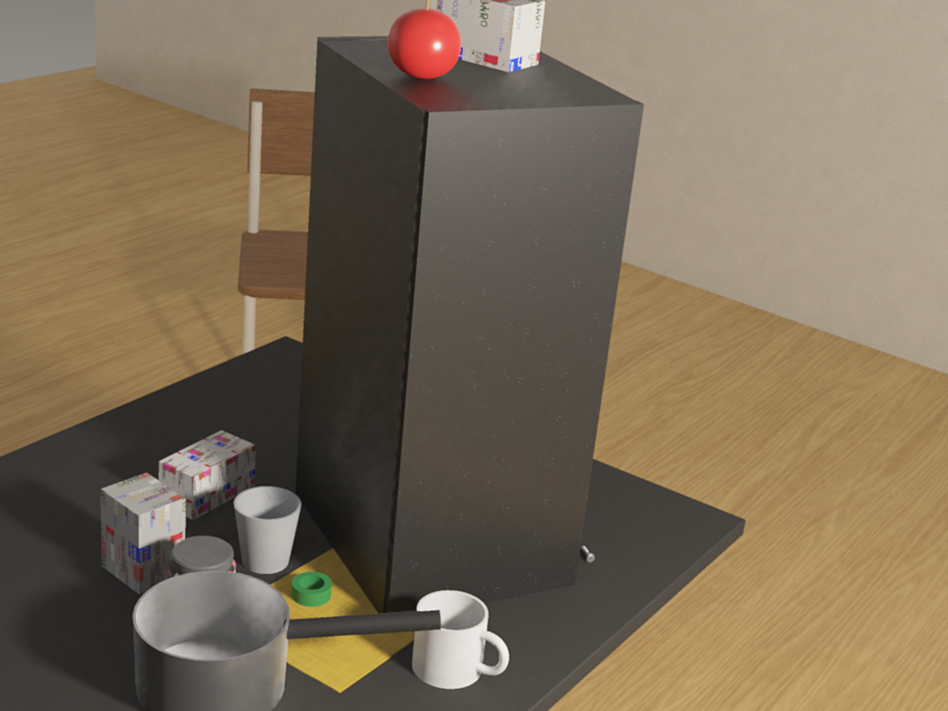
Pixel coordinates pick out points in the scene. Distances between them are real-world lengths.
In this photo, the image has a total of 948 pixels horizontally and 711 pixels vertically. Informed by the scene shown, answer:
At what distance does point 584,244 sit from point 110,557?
0.71 metres

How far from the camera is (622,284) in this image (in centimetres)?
513.1

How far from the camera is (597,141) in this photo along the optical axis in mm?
1624

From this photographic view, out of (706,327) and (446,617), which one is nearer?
(446,617)

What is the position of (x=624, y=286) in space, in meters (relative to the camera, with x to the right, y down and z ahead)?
(0.527, -0.242, 5.119)

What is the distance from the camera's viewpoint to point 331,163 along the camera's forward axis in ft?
5.83

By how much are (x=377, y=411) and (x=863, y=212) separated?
3321 millimetres

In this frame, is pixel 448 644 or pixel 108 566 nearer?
pixel 448 644

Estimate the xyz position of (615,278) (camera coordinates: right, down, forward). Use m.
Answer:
(0.166, -0.090, 1.715)

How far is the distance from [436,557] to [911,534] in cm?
228.2

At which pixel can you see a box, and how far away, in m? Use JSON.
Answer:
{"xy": [497, 31], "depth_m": 1.701}

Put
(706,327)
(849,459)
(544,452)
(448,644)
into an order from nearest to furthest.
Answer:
1. (448,644)
2. (544,452)
3. (849,459)
4. (706,327)

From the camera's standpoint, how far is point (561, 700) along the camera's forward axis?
2979mm

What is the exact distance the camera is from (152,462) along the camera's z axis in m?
2.08

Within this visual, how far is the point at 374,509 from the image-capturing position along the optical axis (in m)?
1.77

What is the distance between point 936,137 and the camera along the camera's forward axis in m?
4.49

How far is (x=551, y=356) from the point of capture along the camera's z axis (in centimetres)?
172.1

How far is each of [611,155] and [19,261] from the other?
11.738 feet
